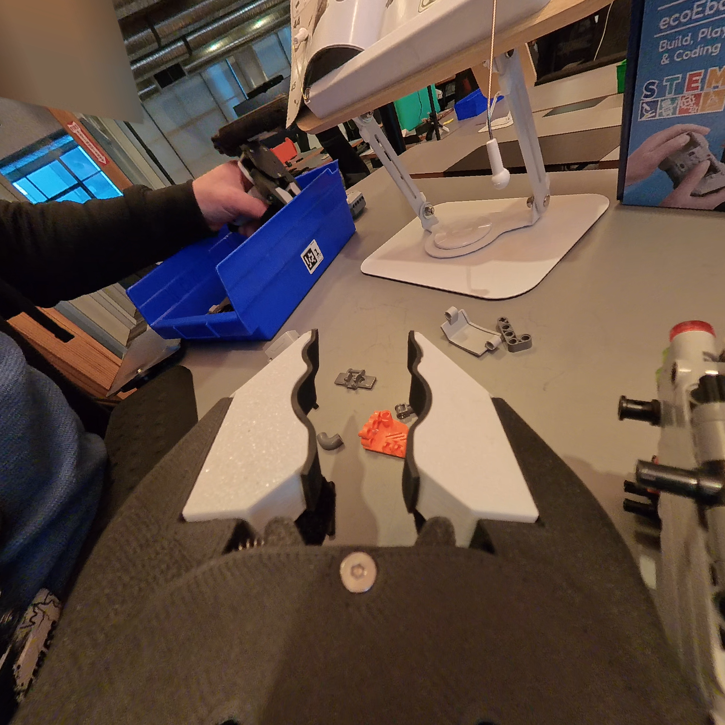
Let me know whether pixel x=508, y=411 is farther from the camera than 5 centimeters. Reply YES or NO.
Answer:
YES
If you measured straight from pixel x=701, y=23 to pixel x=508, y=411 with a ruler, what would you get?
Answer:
About 28 centimeters
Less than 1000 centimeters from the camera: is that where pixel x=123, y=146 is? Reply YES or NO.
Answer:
YES
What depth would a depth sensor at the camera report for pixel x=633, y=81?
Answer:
About 22 centimeters
